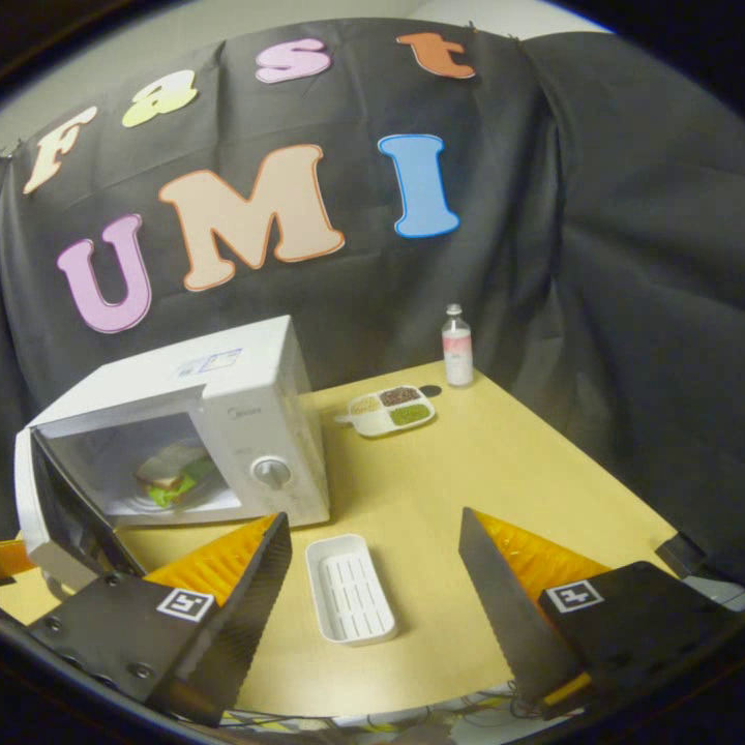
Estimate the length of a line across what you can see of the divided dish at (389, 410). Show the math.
True span ≈ 17.3 cm
Edge pixels: (341, 422), (429, 401)
Span in pixels = √((429 - 341)² + (422 - 401)²) = 90 px
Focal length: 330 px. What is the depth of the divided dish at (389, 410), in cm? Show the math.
Depth = focal length × true span / span in pixels = 330 × 17.3 / 90 = 63.4 cm
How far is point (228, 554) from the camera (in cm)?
9.7
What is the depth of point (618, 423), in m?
0.69
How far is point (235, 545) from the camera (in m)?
0.10
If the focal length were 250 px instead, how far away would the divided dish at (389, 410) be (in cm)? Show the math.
Depth = focal length × true span / span in pixels = 250 × 17.3 / 90 = 48.1 cm
